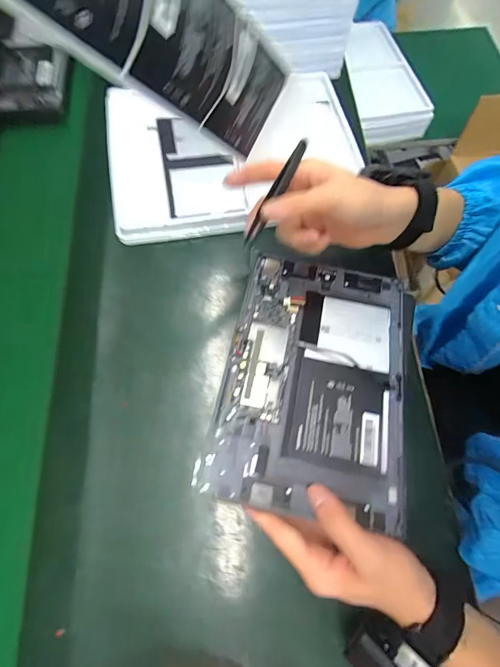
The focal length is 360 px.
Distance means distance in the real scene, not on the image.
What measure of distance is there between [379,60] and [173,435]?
0.92 m

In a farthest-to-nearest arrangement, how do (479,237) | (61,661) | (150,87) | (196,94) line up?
(479,237), (61,661), (196,94), (150,87)

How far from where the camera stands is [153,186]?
40.1cm

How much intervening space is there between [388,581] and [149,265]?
1.260 feet

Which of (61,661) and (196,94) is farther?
(61,661)

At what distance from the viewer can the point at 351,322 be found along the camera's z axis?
0.37m

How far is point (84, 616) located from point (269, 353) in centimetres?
27.4

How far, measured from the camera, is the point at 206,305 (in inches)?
16.38

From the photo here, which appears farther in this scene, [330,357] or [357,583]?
[330,357]

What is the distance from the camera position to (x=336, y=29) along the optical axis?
494 mm

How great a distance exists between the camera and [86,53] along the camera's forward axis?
17.1cm

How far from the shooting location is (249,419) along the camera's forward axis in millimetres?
318

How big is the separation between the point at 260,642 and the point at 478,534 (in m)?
0.21

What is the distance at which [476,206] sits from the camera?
35.6 centimetres

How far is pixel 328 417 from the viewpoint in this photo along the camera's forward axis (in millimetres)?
323

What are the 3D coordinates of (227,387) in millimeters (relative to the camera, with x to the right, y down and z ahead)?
(-21, 50, 334)

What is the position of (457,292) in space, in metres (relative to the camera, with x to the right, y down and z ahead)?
(0.191, -0.038, 0.332)

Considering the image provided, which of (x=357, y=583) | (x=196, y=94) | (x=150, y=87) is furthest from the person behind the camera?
(x=357, y=583)

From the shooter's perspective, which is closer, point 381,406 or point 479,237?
point 381,406

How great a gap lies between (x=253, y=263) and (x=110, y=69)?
0.24m

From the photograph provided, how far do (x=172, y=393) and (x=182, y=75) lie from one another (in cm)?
27.4

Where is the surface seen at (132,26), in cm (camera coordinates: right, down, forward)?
(-5.8, -15.3, 17.9)

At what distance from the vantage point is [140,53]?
0.19 meters
